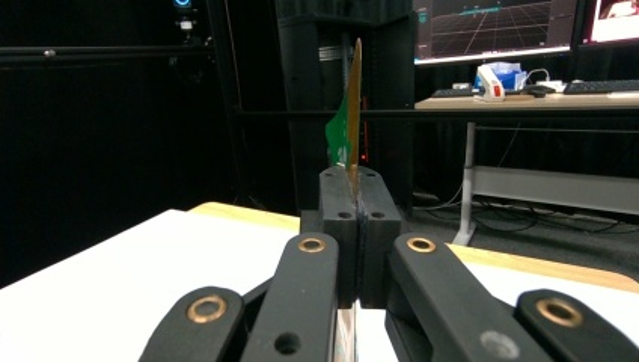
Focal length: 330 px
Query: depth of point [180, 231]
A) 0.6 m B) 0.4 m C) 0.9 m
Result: A
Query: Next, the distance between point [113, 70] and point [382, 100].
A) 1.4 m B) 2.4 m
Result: A
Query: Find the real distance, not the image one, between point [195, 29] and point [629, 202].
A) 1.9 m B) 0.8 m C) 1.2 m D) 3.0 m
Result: A
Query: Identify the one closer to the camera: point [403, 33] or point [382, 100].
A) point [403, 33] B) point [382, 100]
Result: A
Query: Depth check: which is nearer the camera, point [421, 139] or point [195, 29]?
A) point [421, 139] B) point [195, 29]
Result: B
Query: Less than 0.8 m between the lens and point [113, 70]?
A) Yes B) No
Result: B
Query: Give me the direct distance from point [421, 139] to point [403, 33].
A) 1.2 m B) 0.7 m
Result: B
